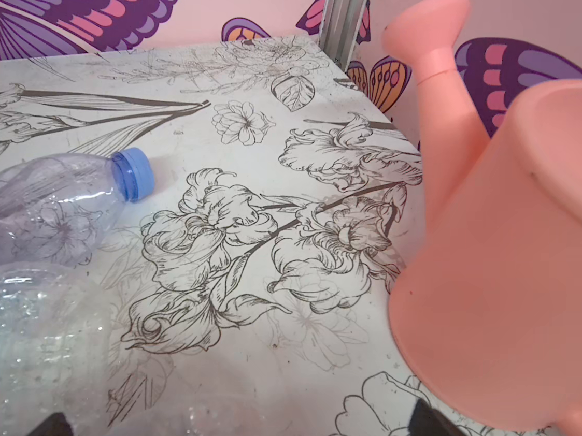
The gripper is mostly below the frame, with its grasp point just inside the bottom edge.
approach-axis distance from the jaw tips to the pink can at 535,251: 38 millimetres
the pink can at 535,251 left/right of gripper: right
